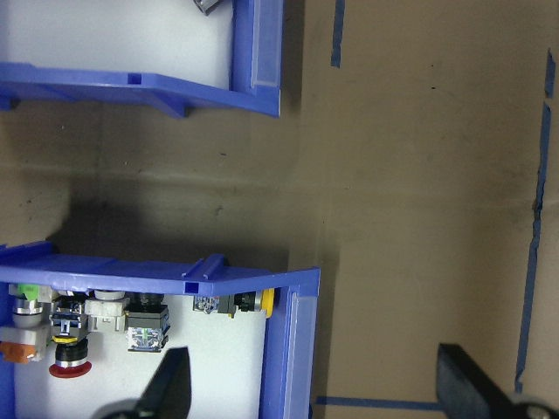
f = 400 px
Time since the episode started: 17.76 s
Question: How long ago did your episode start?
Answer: Your episode started 17.76 s ago.

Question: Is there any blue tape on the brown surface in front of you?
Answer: Yes, there are strips of blue tape on the brown surface.

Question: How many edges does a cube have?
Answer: 12 edges

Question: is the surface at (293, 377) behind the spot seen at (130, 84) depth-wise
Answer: yes

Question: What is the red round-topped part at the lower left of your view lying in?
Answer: It is lying in a blue bin with a white bottom.

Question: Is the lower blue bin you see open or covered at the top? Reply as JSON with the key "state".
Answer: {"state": "open"}

